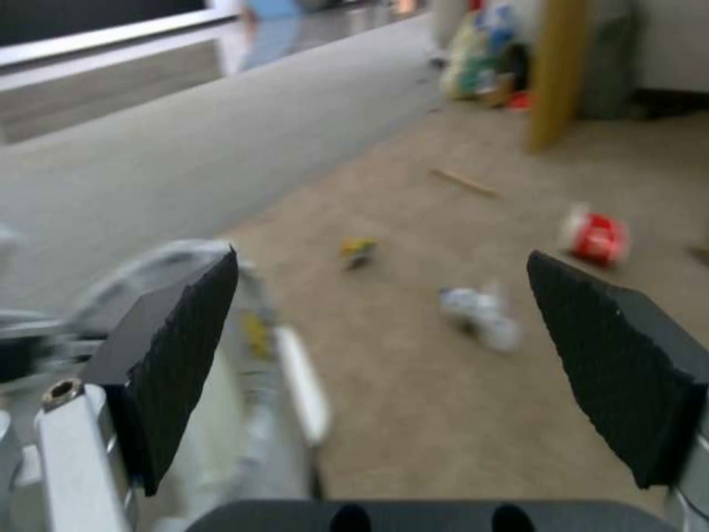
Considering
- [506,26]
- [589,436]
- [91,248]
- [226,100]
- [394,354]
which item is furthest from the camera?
[226,100]

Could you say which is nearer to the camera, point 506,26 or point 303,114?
point 506,26

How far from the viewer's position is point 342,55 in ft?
10.526

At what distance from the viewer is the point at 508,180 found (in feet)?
3.803

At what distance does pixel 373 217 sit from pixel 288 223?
27.2cm

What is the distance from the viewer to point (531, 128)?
4.110ft

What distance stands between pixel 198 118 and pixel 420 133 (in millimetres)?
1452

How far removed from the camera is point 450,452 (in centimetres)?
55.6

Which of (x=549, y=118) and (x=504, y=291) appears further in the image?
(x=549, y=118)

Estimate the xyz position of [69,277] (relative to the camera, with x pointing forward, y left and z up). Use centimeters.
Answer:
(108.2, 87.6, -3.3)

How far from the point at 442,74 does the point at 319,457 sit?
7.012 ft

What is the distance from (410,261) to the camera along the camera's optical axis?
91.9 cm

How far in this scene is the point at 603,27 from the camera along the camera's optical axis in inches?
53.46

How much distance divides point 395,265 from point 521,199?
1.464ft

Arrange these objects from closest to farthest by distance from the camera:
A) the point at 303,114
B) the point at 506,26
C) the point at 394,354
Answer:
the point at 394,354 < the point at 506,26 < the point at 303,114

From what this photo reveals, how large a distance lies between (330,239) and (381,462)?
1.889 ft

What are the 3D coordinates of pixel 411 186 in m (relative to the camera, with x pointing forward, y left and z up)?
(1.213, -0.195, 0.197)

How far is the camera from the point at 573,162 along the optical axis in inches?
46.90

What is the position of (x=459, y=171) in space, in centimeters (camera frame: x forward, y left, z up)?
(124.7, -37.0, 24.4)

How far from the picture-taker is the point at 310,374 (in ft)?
2.208

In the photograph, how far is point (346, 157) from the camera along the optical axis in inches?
58.14

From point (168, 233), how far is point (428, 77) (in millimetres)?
1728

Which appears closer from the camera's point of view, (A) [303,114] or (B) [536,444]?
(B) [536,444]
